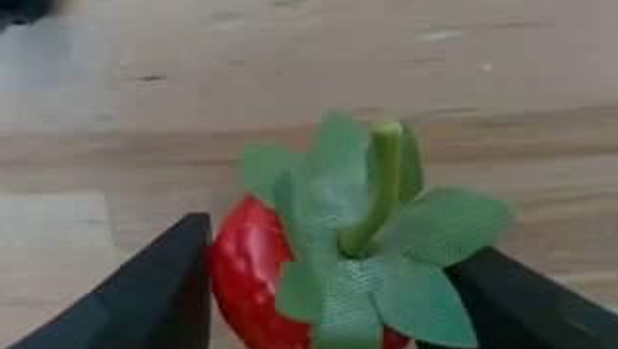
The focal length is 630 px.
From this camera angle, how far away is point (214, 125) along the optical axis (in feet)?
0.359

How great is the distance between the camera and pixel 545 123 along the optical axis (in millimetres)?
104

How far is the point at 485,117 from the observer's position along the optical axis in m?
0.105

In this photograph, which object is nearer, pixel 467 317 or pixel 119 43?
pixel 467 317

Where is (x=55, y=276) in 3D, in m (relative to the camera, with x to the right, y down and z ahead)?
(-0.051, 0.021, 0.124)

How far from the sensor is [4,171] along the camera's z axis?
0.383 feet

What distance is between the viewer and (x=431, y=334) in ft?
0.272

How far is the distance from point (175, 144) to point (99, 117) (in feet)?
0.049

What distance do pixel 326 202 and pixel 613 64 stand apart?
0.050 m

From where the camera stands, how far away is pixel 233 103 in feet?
0.354

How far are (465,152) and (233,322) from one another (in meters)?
0.047

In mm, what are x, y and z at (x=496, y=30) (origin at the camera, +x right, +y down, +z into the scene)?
(29, -23, 100)

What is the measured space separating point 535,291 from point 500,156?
0.034 meters

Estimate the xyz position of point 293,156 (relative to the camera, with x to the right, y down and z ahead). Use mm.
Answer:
(-3, -3, 97)

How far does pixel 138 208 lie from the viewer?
0.117 m

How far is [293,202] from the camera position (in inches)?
3.57

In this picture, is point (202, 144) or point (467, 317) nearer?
point (467, 317)

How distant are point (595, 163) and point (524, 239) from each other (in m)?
0.017

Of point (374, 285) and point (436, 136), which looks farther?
point (436, 136)

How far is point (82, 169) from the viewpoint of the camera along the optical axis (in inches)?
4.53

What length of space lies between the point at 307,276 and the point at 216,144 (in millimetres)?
34
